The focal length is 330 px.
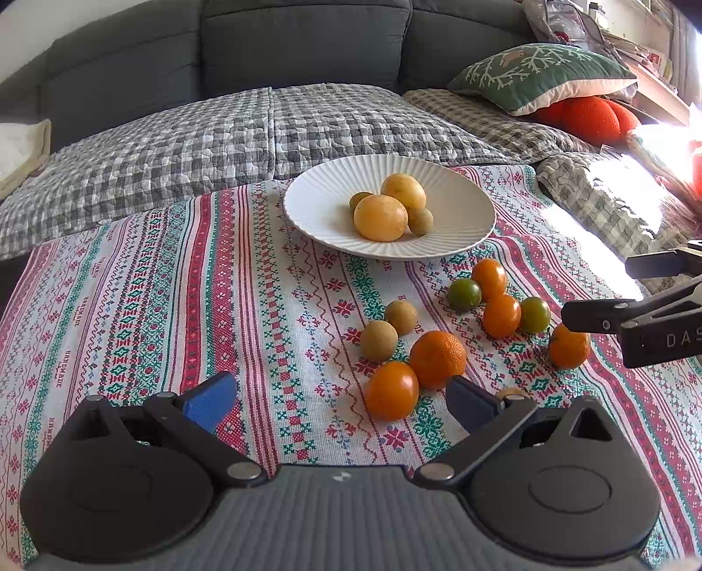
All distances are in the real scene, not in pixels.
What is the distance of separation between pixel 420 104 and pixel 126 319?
800 millimetres

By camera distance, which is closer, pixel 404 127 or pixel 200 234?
pixel 200 234

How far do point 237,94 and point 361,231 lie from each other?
0.67 m

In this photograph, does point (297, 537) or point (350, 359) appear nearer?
point (297, 537)

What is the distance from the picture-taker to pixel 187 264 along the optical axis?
0.951ft

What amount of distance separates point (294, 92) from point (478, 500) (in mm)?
848

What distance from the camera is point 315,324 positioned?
0.24 meters

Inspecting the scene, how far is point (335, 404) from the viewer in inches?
7.81

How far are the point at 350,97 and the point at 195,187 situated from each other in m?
0.44

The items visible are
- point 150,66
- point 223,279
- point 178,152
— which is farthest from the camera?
point 150,66

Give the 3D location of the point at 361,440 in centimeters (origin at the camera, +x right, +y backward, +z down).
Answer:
(1.2, -18.0, 8.2)

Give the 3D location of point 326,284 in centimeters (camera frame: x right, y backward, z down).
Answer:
(-1.3, -28.1, -1.4)

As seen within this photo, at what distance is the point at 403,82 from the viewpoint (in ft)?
2.56

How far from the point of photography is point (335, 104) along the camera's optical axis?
1.849 feet

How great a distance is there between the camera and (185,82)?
68.1 centimetres

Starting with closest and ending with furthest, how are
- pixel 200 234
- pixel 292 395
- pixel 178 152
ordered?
pixel 292 395 < pixel 200 234 < pixel 178 152

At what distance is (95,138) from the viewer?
61.3 centimetres

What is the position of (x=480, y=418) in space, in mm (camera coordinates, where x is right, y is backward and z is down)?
(49, -103, 42)

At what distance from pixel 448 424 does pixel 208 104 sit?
2.668ft

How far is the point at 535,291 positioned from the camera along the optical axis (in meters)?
0.27

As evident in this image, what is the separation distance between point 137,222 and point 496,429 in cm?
42.6

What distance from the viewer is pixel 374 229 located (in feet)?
0.95

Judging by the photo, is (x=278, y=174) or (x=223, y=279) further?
(x=278, y=174)
